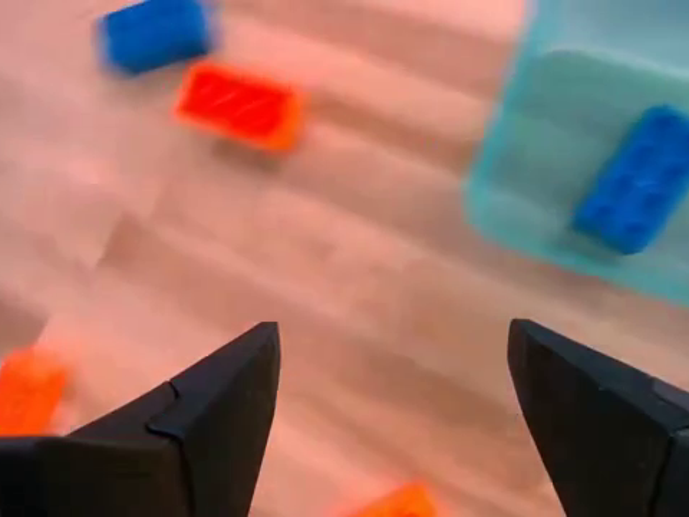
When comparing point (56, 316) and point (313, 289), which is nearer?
point (313, 289)

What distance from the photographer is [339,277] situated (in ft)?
0.88

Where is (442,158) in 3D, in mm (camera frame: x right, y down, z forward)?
(55, -56, 260)

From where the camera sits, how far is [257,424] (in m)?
0.09

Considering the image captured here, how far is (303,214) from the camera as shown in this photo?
275 mm

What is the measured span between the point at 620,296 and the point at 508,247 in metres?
0.06

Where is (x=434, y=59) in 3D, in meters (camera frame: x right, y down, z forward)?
(0.052, -0.114, 0.265)

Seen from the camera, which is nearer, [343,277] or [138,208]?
[343,277]

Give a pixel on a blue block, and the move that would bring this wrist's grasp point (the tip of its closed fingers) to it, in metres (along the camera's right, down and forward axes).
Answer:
(645, 175), offset (0.128, -0.058, 0.105)

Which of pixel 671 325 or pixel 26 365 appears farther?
pixel 26 365

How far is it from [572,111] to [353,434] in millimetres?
212

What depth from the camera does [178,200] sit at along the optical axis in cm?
29.3

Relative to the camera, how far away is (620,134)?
0.24 meters

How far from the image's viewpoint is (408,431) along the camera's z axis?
25.2cm

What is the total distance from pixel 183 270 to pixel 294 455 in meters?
0.13

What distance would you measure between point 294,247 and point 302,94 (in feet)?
0.30

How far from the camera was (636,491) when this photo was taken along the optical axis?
0.208 feet

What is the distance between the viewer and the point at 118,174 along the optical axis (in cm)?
30.4
